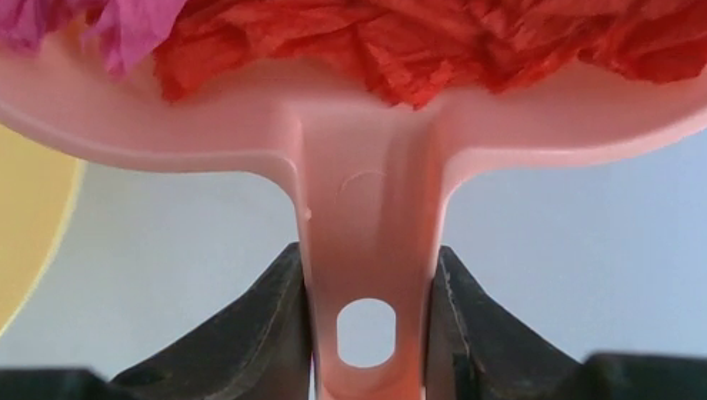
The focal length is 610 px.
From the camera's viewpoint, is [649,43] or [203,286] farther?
[203,286]

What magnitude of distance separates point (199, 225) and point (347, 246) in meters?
0.13

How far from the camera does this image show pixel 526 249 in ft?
0.71

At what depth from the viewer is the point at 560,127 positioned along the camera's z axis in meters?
0.10

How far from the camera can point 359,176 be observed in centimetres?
10.8

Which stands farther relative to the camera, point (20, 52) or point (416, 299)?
point (416, 299)

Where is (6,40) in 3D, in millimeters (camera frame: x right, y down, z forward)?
(-53, -25, 94)

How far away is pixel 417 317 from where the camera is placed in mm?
118

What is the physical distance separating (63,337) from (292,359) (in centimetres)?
20.1

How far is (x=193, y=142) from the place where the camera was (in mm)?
101

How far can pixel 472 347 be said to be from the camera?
8.1 cm

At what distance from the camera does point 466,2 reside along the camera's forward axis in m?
0.10

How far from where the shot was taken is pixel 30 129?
0.09m

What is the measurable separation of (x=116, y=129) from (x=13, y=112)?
15mm

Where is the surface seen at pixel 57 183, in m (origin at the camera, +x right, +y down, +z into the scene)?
(-0.097, -0.006, 0.203)

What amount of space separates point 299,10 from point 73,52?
3.9 centimetres

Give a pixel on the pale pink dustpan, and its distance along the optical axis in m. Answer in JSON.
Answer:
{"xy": [364, 125], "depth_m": 0.105}

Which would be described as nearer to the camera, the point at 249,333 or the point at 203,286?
the point at 249,333
